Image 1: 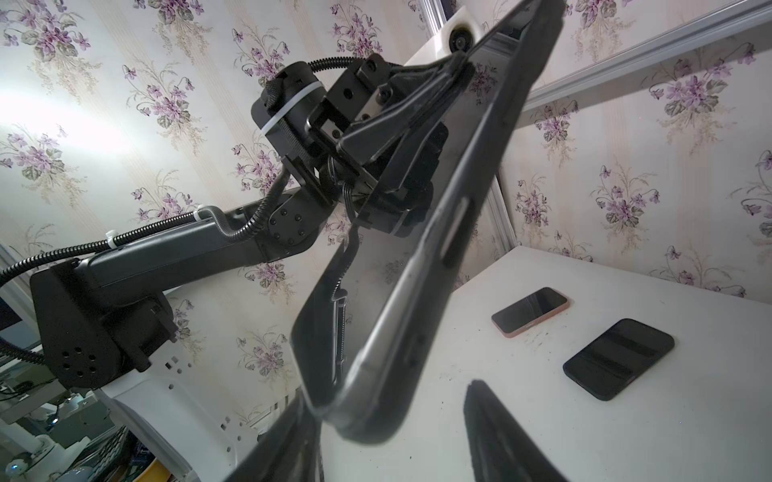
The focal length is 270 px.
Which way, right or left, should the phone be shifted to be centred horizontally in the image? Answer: left
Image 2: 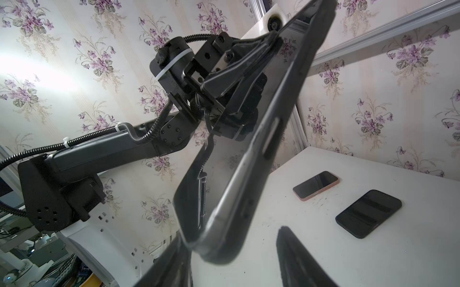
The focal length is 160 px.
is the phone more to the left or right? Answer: right
